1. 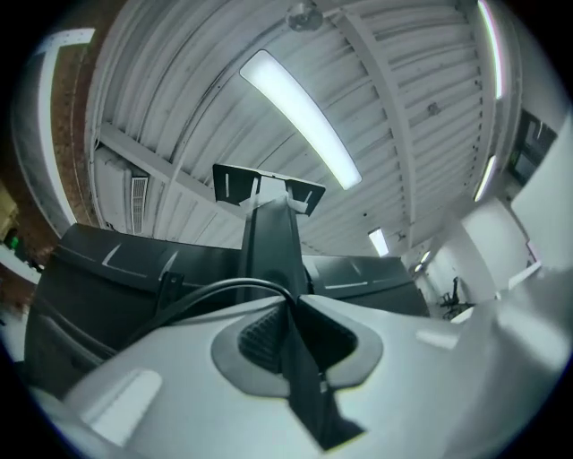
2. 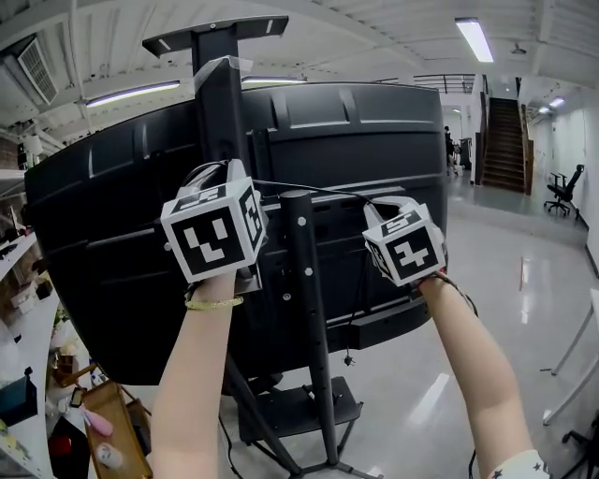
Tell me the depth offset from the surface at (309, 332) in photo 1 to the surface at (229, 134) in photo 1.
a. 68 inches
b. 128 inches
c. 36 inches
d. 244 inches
c
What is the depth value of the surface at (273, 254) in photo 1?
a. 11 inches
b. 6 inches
b
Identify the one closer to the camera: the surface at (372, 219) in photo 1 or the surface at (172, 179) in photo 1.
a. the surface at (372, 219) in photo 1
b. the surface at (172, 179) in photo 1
b
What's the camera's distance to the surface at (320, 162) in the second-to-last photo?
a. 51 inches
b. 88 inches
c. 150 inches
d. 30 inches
a
